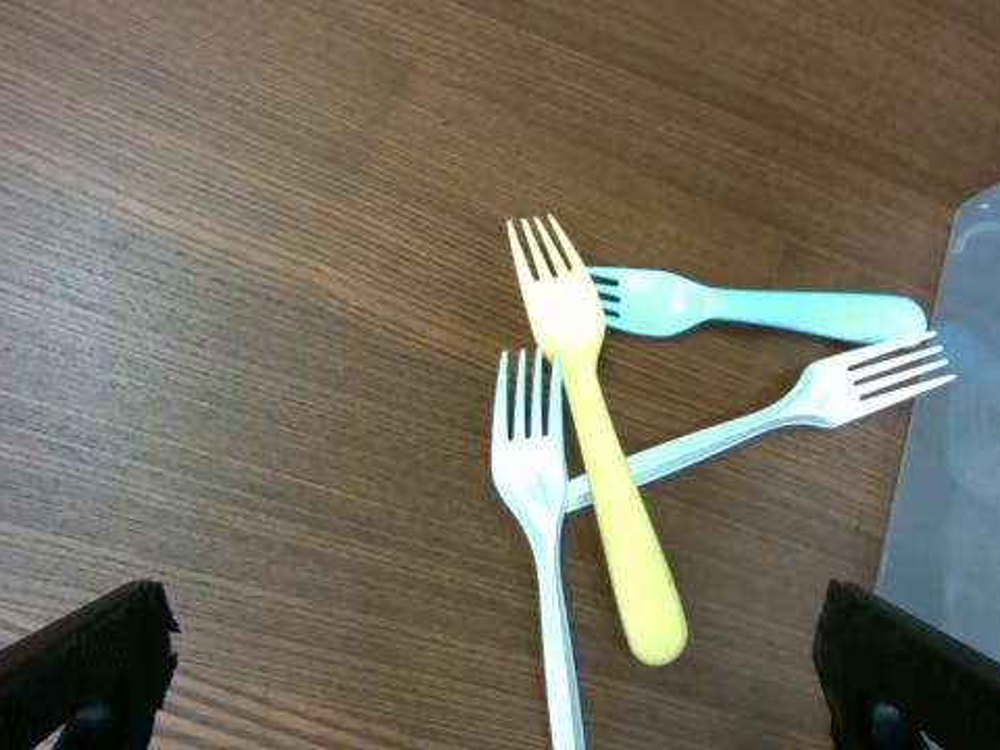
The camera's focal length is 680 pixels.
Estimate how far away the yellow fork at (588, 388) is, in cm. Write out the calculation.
Physical size ≈ 16.0 cm
Endpoints: (536, 219), (671, 659)
Size in the image = √((671 - 536)² + (659 - 219)²) = 460 px
Depth = focal length · physical size / size in the image = 680 · 16.0 / 460 = 23.7 cm
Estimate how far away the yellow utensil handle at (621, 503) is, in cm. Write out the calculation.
Physical size ≈ 10.4 cm
Endpoints: (584, 367), (665, 664)
Size in the image = √((665 - 584)² + (664 - 367)²) = 308 px
Depth = focal length · physical size / size in the image = 680 · 10.4 / 308 = 23.0 cm
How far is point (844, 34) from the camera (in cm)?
30.6
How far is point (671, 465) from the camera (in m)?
0.246
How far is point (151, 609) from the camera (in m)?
0.091
